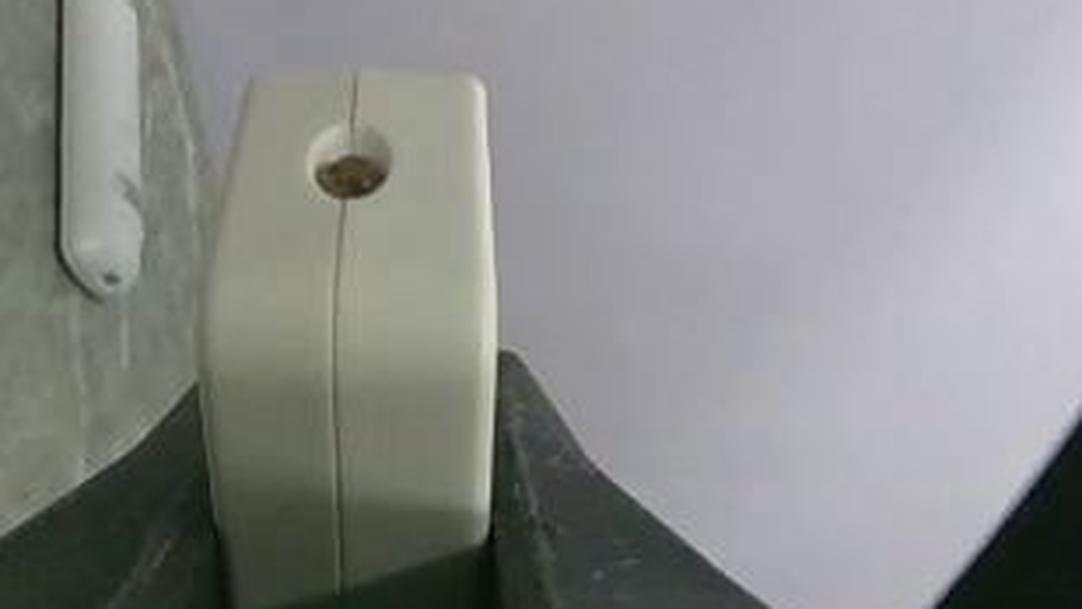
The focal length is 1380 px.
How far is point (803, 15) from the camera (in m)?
0.733
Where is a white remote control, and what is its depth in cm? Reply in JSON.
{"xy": [344, 274], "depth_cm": 8.8}
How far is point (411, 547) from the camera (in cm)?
9.2
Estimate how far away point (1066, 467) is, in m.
0.167
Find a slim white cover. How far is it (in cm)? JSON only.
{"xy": [99, 124], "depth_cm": 53.8}
